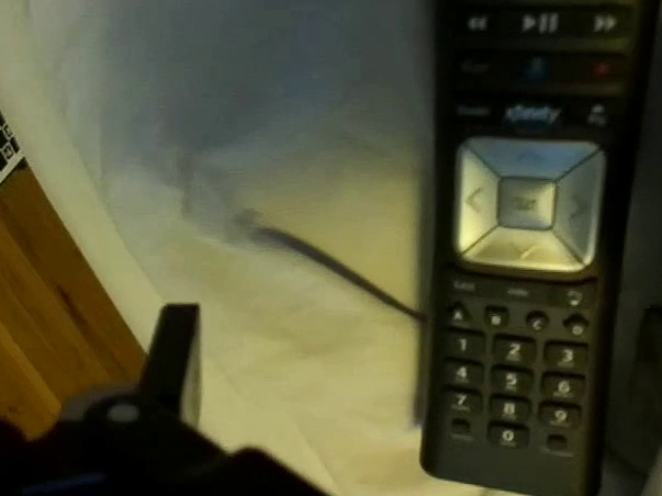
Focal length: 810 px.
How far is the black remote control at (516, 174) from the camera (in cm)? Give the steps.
Actual span ~ 4.4 cm
Opposite edges: (435, 172), (631, 177)
Span in pixels = sqrt((631 - 435)**2 + (177 - 172)**2) = 196 px
Distance from the camera = focal length * actual span / span in pixels = 810 * 4.4 / 196 = 18.2 cm
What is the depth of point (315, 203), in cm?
23.6
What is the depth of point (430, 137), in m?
0.21
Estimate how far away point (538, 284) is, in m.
0.20
